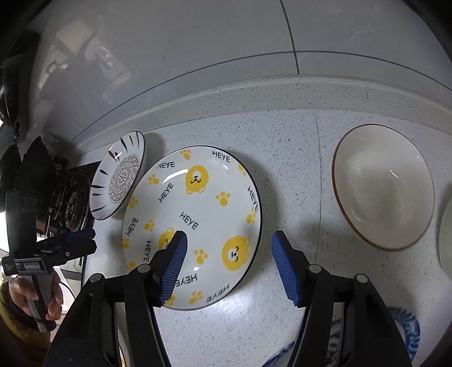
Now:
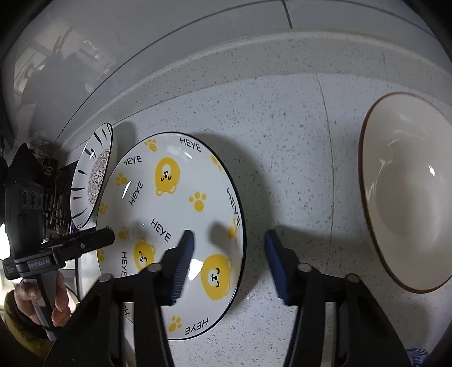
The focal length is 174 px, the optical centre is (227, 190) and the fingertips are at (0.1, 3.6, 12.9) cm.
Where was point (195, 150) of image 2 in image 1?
[225, 161]
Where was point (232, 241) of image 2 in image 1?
[250, 224]
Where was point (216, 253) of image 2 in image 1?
[236, 235]
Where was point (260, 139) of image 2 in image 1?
[270, 157]
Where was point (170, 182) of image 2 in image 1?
[200, 184]
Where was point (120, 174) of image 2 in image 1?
[153, 175]
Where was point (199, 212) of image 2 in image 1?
[223, 206]
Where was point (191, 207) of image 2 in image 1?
[217, 203]
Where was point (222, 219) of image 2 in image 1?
[242, 210]
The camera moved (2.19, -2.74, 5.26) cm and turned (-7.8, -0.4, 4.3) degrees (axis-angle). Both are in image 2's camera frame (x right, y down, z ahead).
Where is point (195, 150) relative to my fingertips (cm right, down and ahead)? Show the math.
Same point in image 1: (225, 161)
Lens distortion: small
With the camera's turn undone = (225, 161) rotated by (7.8, 0.4, -4.3) degrees = (223, 136)
Disparity in x = 223 - 195 = 28 px
Pixels from centre = 223 - 227 = -4 px
Depth = (focal length × move right - pixels from centre × move ahead) / disparity = (174 × 2.19 - (-4) × 5.26) / 28 = (381.06 - (-21.04)) / 28 = 402.1 / 28 = 14.4 cm
Right of the camera = (x - centre x) × depth / focal length = (195 - 227) × 14.4 / 174 = -2.6 cm
Down from the camera = (y - centre y) × depth / focal length = (150 - 190) × 14.4 / 174 = -3.3 cm
From the fingertips = (right, down, depth) - fingertips = (-2.6, -3.3, 14.4) - (0.1, 3.6, 12.9) = (-2.7, -6.9, 1.5) cm
If I closed now, would that point be between the fingertips? no
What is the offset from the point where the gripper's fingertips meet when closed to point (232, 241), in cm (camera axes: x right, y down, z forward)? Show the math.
Same point in image 1: (250, 224)
Lens distortion: small
With the camera's turn undone = (250, 224) rotated by (7.8, 0.4, -4.3) degrees = (252, 198)
Disparity in y = 198 - 241 = -43 px
Pixels from centre = 198 - 190 = 8 px
Depth = (focal length × move down - pixels from centre × move ahead) / disparity = (174 × (-2.74) - 8 × 5.26) / (-43) = (-476.76 - 42.08) / (-43) = -518.84 / (-43) = 12.1 cm
Right of the camera = (x - centre x) × depth / focal length = (232 - 227) × 12.1 / 174 = 0.3 cm
Down from the camera = (y - centre y) × depth / focal length = (241 - 190) × 12.1 / 174 = 3.5 cm
From the fingertips = (right, down, depth) - fingertips = (0.3, 3.5, 12.1) - (0.1, 3.6, 12.9) = (0.2, -0.1, -0.8) cm
If I closed now, would that point be between the fingertips? yes
